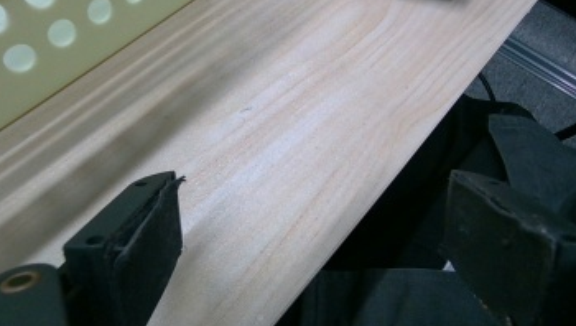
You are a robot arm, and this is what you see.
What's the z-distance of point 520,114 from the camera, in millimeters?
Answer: 264
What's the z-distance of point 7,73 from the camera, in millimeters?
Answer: 109
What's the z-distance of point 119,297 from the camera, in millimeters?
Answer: 62
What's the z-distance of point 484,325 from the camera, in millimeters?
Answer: 192
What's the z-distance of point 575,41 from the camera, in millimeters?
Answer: 1155
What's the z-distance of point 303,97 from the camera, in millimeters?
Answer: 144
